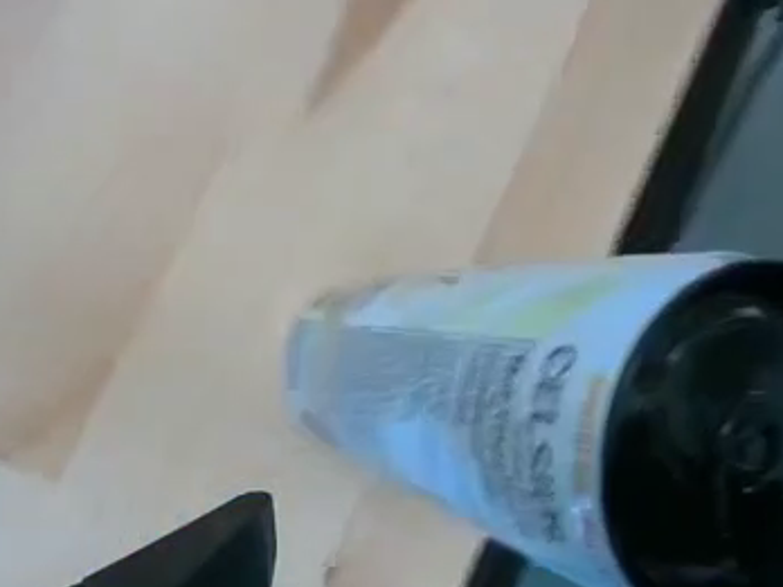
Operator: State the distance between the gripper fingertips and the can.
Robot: 1.9 cm
